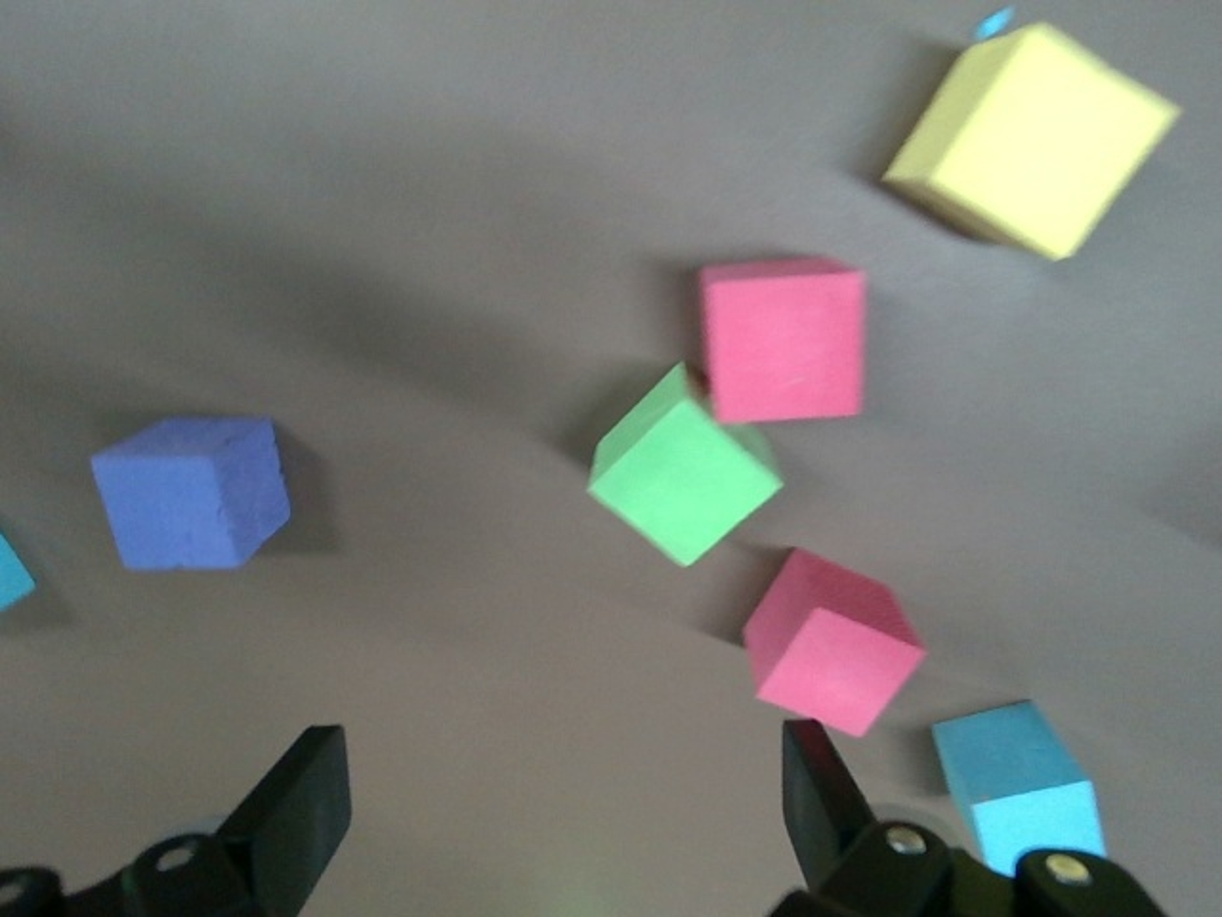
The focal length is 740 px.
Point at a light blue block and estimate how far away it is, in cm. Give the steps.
Pixel: (1024, 797)
Opposite edges: (958, 805), (1083, 773)
Span in the image = √((1083 - 958)² + (805 - 773)²) = 129 px
True span ≈ 6.4 cm
Distance = focal length × true span / span in the image = 740 × 6.4 / 129 = 36.7 cm
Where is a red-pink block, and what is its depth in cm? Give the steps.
Pixel: (833, 648)
Opposite edges: (755, 613), (906, 678)
Span in the image = √((906 - 755)² + (678 - 613)²) = 164 px
True span ≈ 8.2 cm
Distance = focal length × true span / span in the image = 740 × 8.2 / 164 = 37.0 cm
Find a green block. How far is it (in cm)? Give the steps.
Pixel: (680, 476)
Opposite edges: (627, 415), (735, 523)
Span in the image = √((735 - 627)² + (523 - 415)²) = 153 px
True span ≈ 7.3 cm
Distance = focal length × true span / span in the image = 740 × 7.3 / 153 = 35.3 cm
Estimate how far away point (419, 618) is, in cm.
42.7
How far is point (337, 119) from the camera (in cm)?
33.4
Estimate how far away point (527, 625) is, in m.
0.426
